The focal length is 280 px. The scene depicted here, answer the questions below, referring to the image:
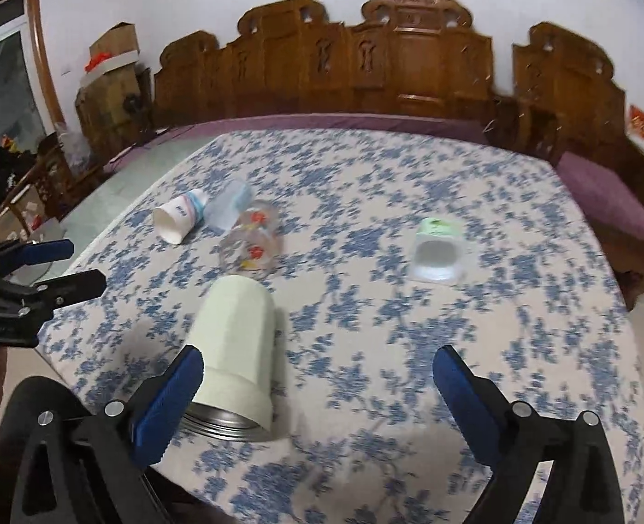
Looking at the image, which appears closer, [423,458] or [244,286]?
[423,458]

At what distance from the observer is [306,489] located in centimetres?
17.3

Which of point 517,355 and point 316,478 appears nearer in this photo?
point 316,478

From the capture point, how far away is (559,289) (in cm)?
27.8

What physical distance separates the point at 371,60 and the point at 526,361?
1.371 metres

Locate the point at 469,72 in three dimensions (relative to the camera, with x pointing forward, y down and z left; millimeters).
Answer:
(954, -866, -672)

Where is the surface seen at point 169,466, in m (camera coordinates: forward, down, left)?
(0.183, 0.188, 0.140)

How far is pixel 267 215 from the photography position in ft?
1.181

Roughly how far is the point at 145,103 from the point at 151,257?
76.10 inches

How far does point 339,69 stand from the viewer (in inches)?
45.92

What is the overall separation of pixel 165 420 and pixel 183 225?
382mm

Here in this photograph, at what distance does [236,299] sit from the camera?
0.245m

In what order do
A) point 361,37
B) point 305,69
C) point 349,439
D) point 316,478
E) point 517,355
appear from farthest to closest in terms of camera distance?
1. point 305,69
2. point 361,37
3. point 517,355
4. point 349,439
5. point 316,478

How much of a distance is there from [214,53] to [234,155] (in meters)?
1.262

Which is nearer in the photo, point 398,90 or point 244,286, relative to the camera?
point 244,286

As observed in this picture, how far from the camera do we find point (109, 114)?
1348 millimetres

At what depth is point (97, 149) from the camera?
1.330 metres

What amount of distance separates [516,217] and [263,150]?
58.6 cm

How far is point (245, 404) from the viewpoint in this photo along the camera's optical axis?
6.98 inches

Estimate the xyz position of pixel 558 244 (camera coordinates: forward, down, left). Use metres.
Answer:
(0.336, -0.031, -0.379)

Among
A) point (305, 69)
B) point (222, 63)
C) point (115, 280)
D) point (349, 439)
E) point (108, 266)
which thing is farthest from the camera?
point (222, 63)

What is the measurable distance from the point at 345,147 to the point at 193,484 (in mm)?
669

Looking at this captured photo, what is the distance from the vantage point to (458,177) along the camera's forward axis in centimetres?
49.2
